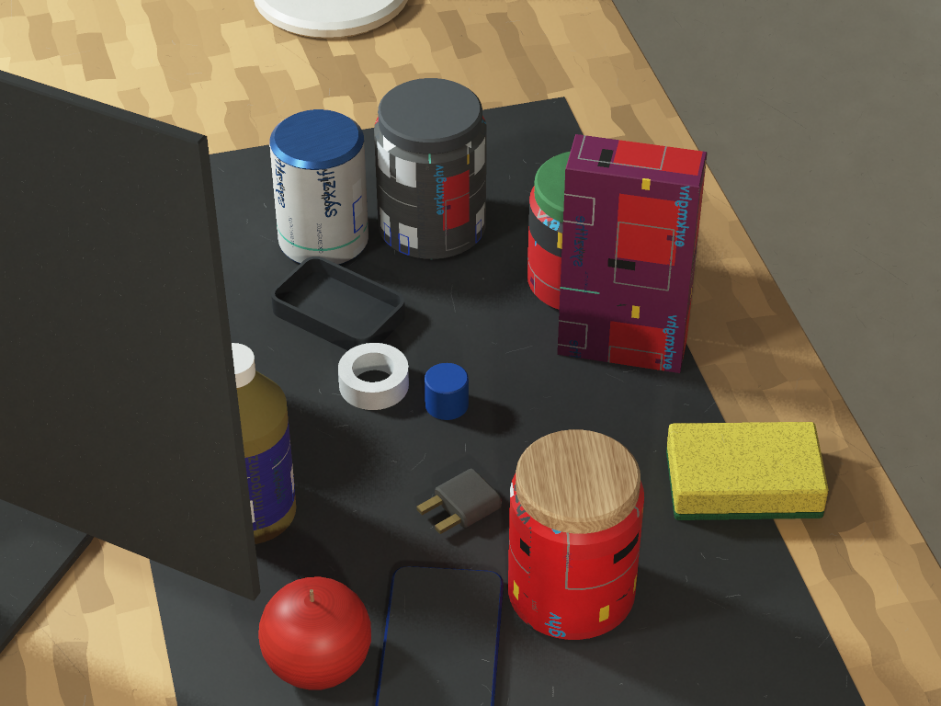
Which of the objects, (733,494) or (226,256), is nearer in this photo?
(733,494)

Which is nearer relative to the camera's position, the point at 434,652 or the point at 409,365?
the point at 434,652

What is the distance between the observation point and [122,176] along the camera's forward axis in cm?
101.2

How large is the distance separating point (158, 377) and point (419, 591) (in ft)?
1.04

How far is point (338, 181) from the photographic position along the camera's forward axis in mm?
1538

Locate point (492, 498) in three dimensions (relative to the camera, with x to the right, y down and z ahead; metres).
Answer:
(0.015, 0.104, 1.403)

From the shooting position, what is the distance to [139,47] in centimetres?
181.8

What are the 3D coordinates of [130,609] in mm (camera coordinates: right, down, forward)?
(-233, 176, 1351)

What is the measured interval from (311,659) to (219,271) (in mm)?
330

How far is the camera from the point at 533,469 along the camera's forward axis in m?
1.28

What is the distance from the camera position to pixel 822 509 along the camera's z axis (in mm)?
1402

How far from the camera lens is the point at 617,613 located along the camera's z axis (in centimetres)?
132.4

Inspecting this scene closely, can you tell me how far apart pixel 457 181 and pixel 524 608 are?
382mm

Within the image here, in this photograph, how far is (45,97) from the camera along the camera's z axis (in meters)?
1.00

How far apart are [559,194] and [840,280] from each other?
1433 mm

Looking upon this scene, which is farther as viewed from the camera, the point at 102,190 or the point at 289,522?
the point at 289,522

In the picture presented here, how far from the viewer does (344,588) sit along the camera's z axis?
1.29m
